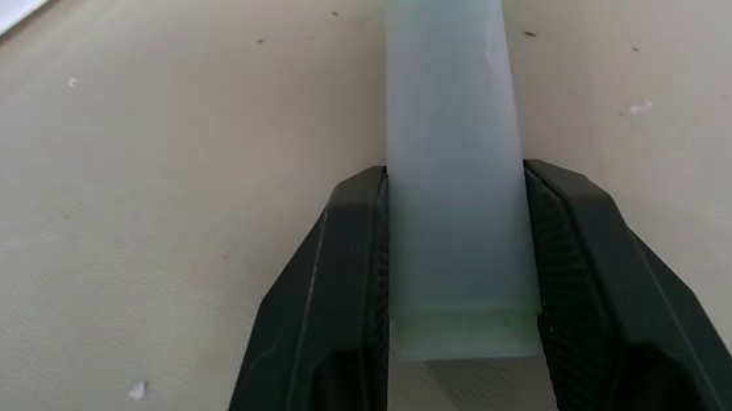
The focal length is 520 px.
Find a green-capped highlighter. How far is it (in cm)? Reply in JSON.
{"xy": [465, 301], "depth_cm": 7.7}
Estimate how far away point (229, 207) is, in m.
0.10
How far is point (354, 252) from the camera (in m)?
0.07
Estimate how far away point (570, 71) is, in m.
0.11
